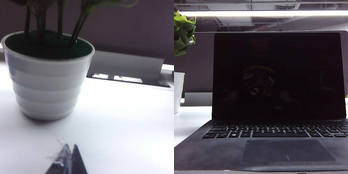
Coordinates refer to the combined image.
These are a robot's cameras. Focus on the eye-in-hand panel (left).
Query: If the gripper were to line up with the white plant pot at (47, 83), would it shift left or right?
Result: left
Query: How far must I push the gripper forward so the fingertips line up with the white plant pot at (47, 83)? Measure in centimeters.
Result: approximately 18.3 centimeters
